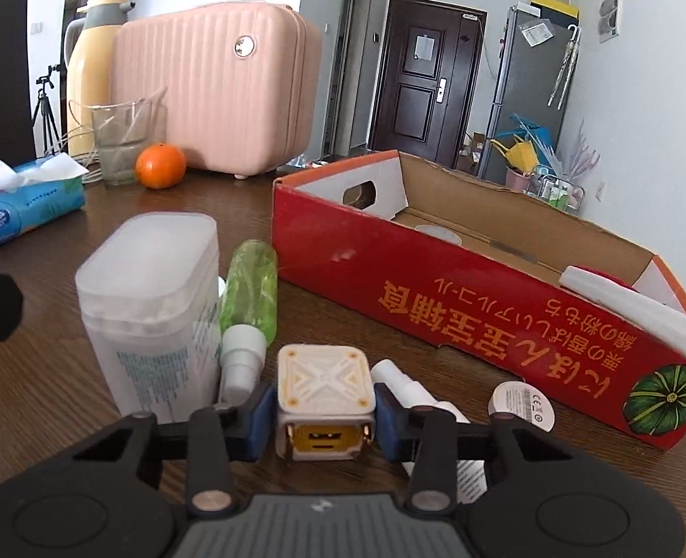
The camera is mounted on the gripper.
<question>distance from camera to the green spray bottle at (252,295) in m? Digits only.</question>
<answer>0.204</answer>
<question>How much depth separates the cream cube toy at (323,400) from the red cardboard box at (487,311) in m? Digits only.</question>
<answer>0.075</answer>
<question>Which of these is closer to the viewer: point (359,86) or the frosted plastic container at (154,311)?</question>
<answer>frosted plastic container at (154,311)</answer>
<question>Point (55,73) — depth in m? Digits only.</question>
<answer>1.623</answer>
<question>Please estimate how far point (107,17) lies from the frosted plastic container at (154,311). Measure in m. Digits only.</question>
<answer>0.648</answer>
